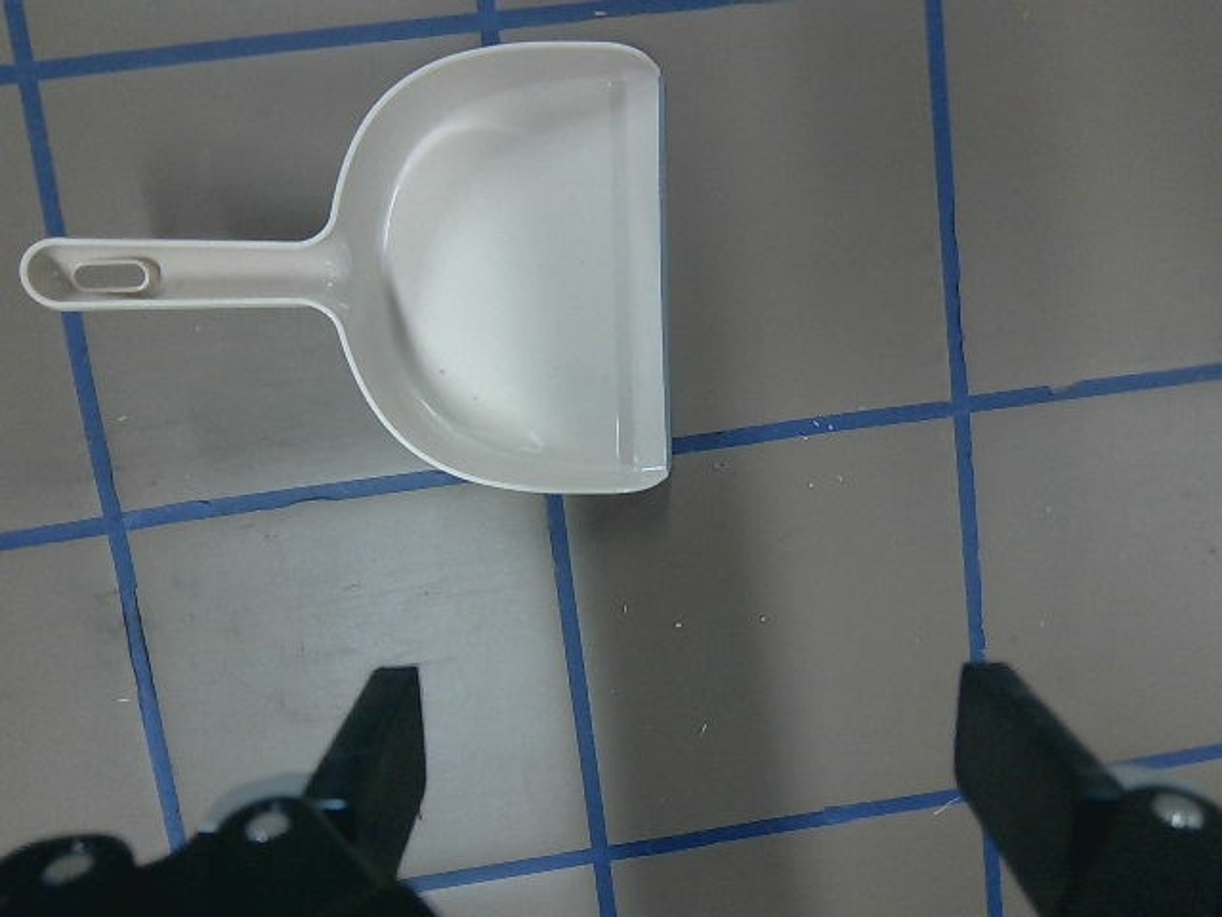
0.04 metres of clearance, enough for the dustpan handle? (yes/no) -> Yes.
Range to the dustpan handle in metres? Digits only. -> 0.393
